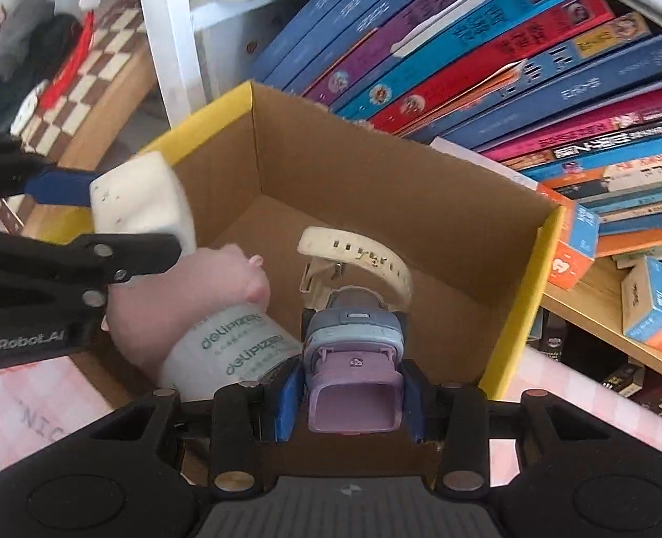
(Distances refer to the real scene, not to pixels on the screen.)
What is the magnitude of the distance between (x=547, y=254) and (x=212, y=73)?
349 millimetres

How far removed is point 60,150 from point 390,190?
0.978 ft

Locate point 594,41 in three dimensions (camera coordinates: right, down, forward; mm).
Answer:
(162, -144, 170)

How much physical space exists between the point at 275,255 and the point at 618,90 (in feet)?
0.95

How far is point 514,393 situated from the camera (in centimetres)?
24.6

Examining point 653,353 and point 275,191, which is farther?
point 275,191

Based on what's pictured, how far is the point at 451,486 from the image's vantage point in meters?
0.05

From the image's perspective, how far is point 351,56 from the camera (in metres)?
0.28

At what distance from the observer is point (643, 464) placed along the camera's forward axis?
0.05 meters

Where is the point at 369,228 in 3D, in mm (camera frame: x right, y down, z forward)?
(30, -32, 303)

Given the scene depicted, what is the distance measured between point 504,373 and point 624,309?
18.6 cm

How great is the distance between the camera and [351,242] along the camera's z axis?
212mm

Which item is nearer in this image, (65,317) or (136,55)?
(65,317)

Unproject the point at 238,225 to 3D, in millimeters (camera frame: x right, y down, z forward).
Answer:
(-82, -39, 339)

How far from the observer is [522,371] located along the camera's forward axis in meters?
0.26

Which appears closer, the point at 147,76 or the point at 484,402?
the point at 484,402

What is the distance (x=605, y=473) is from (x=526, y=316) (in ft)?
0.36

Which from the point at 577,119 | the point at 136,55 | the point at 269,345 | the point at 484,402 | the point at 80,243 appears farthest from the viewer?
the point at 136,55

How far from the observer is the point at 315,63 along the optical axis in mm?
306

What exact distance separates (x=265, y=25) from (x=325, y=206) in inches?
9.29

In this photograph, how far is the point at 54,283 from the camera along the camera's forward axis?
0.09m

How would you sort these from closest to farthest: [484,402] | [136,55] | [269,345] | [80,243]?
[484,402] < [80,243] < [269,345] < [136,55]

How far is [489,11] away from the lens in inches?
7.74
